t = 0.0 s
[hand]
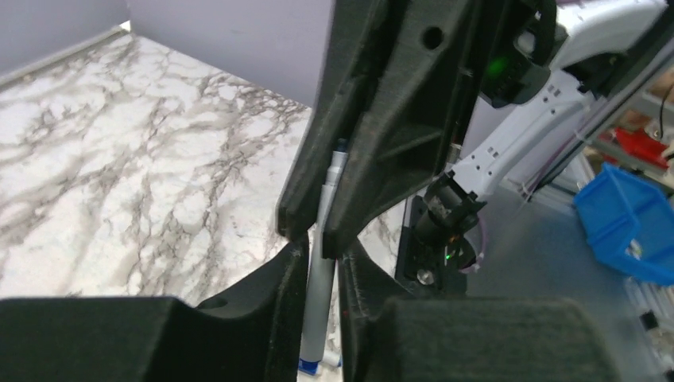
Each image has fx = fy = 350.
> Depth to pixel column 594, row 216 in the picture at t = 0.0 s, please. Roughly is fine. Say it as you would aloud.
Seventy-nine centimetres.
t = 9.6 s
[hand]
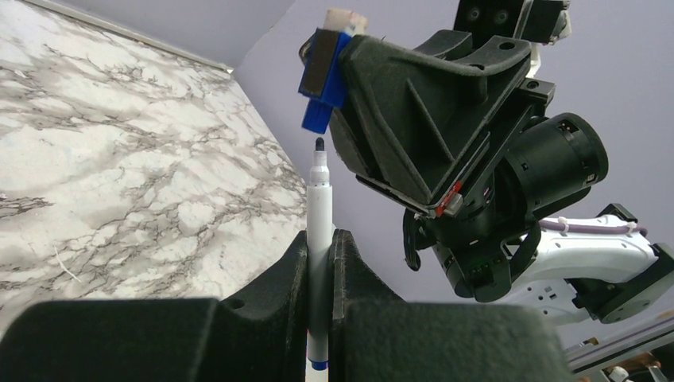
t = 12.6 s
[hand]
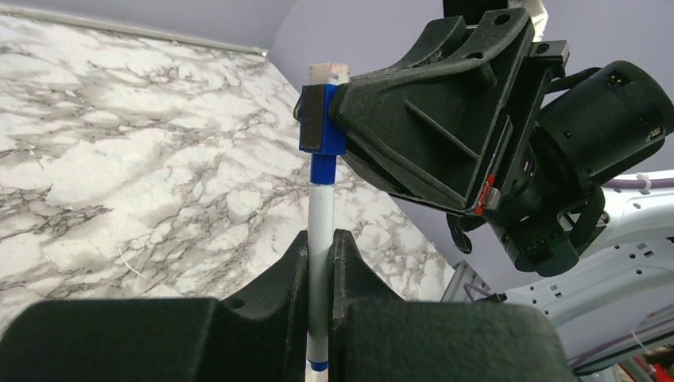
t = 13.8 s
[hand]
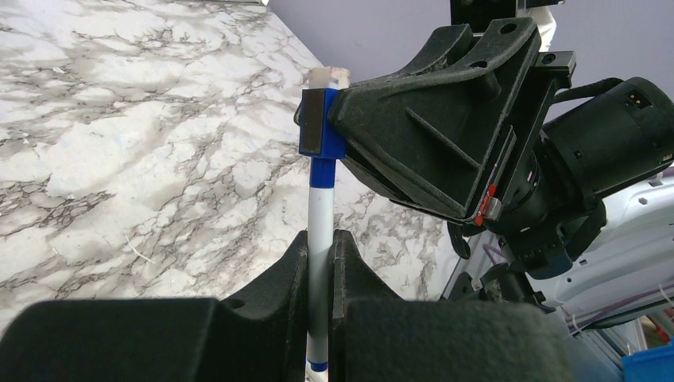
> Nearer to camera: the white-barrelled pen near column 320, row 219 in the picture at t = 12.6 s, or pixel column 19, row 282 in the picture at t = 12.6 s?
The white-barrelled pen near column 320, row 219 in the picture at t = 12.6 s.
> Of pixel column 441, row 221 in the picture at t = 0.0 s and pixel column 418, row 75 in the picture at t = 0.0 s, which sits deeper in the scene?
Pixel column 441, row 221 in the picture at t = 0.0 s.
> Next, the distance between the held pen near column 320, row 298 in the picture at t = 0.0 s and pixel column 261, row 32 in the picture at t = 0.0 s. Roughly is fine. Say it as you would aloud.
Seventy-seven centimetres.
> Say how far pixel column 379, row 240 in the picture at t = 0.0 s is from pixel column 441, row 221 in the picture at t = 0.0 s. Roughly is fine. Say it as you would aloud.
Eleven centimetres.
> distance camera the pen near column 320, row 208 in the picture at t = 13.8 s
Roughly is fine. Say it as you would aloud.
Twelve centimetres.
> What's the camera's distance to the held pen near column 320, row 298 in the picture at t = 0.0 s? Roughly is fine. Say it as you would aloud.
Twelve centimetres.
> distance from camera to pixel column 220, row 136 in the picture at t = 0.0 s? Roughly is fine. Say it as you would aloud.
Sixty-four centimetres.
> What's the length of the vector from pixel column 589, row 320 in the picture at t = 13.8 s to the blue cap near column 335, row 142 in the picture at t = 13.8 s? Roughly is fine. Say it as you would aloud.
Eighty-six centimetres.
